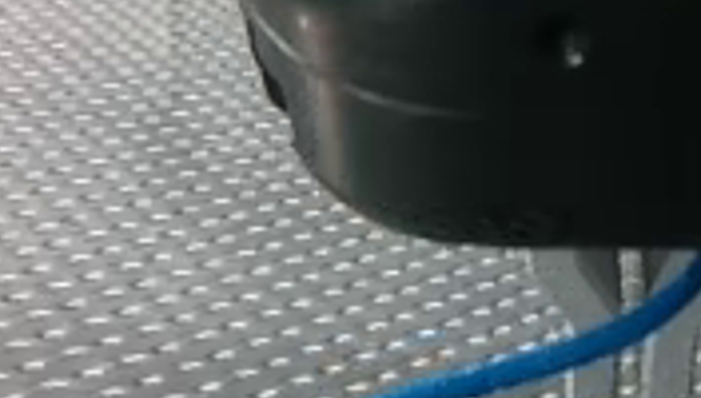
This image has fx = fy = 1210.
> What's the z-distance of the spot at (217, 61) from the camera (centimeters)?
68.8cm.
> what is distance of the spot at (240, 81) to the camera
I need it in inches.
26.3in.
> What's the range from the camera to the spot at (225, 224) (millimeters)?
535mm.
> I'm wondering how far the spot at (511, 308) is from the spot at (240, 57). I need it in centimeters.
27.1cm.
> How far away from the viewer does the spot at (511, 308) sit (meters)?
0.488m.
